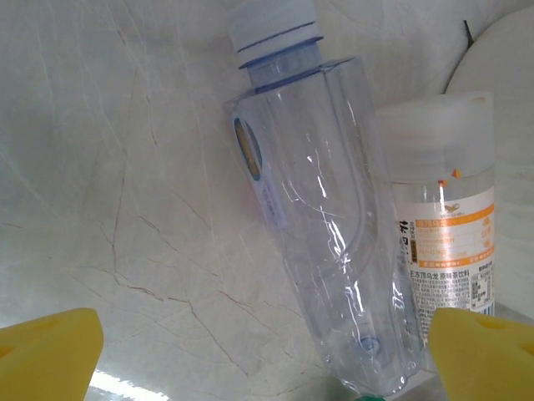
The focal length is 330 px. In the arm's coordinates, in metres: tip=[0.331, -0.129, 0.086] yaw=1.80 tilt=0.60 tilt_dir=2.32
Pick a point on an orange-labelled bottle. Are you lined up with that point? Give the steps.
Orange-labelled bottle: at (446, 242)
Spot straight below the gripper: (188, 258)
Error right in the picture: about 0.109 m
Error up in the picture: about 0.004 m
Picture right, in the arm's axes = (cos(yaw), sin(yaw)) = (cos(1.80), sin(1.80)) = (-0.227, 0.974)
Picture up, in the arm's axes = (-sin(yaw), cos(yaw)) = (-0.974, -0.227)
Move = error right * picture right + error up * picture up = 0.109 * (-0.227, 0.974) + 0.004 * (-0.974, -0.227) = (-0.029, 0.105) m
Goal = tip + move = (0.331, -0.129) + (-0.029, 0.105) = (0.302, -0.024) m
Length of the move = sqrt((-0.029)^2 + 0.105^2) = 0.109 m
Lined up (within 0.02 m)? 0.109 >= 0.02, so no
